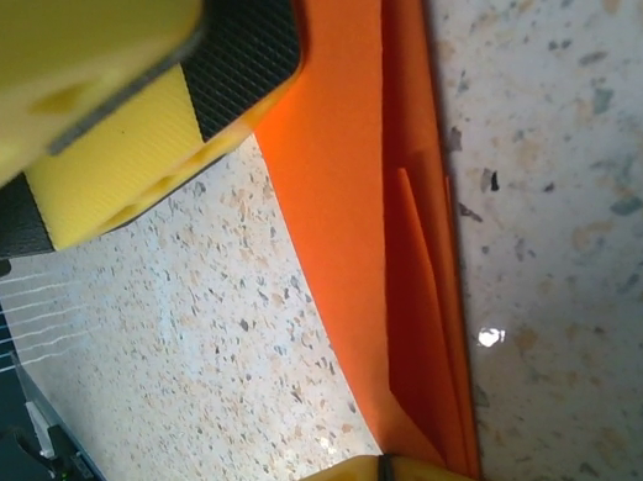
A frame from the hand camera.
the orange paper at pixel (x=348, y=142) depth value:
0.08 m
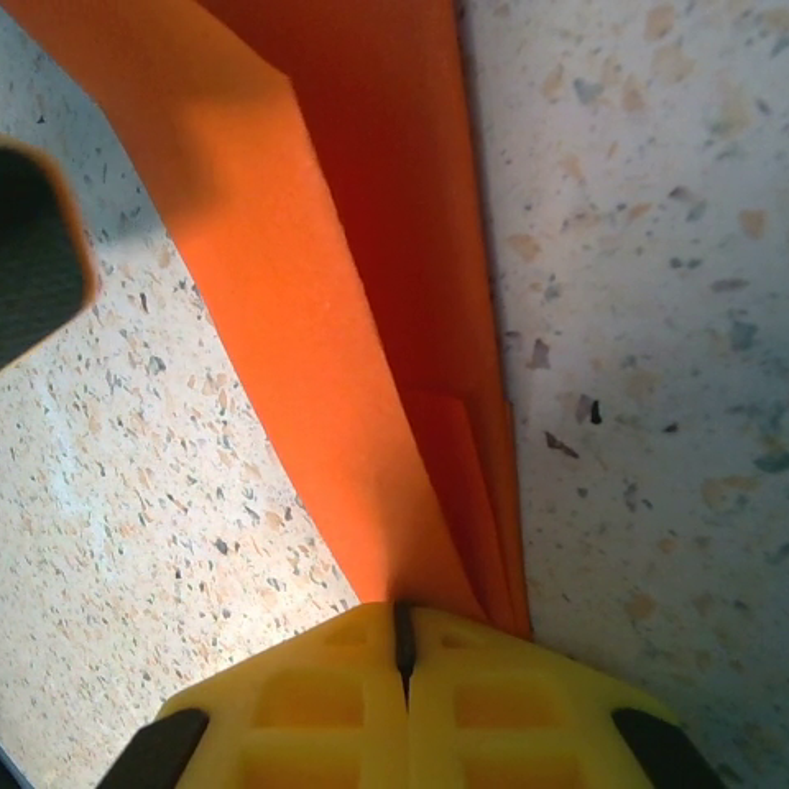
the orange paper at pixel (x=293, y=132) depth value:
0.08 m
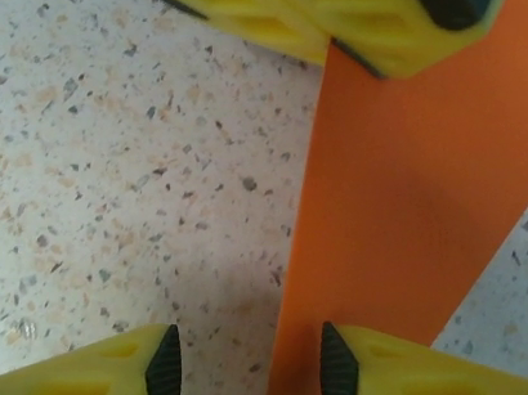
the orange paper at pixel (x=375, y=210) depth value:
0.11 m
